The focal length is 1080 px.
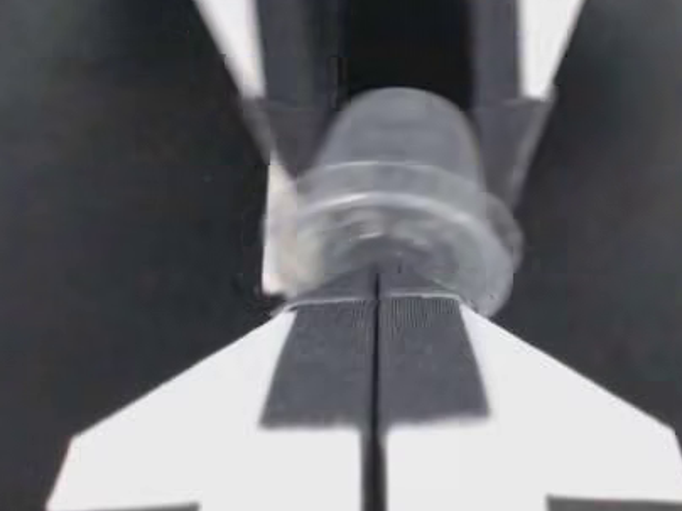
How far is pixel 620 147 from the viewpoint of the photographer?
0.22 metres

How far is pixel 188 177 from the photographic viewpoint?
8.66 inches

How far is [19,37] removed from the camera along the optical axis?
0.23 metres

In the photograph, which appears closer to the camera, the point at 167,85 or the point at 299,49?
the point at 299,49

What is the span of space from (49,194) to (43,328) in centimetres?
2.7

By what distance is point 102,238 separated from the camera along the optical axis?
0.708 feet

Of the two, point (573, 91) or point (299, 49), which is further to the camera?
point (573, 91)

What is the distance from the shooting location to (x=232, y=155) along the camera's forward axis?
0.727 ft

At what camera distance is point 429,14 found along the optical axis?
0.23m

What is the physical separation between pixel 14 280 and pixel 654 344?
0.13 metres

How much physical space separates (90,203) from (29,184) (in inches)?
0.51

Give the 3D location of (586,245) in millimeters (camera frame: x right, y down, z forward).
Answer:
(50, -2, 216)

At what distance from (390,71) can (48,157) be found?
0.238 feet

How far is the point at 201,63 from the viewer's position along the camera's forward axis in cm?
22.8

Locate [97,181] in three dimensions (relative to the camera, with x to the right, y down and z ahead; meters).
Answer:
(-0.049, -0.015, 0.219)

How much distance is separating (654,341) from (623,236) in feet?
0.07

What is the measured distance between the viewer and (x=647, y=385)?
20.8 cm

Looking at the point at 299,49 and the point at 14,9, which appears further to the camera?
the point at 14,9

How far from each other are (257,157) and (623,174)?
76mm

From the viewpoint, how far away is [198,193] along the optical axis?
0.719 feet

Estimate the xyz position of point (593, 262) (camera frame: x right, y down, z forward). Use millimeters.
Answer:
(51, 1, 215)
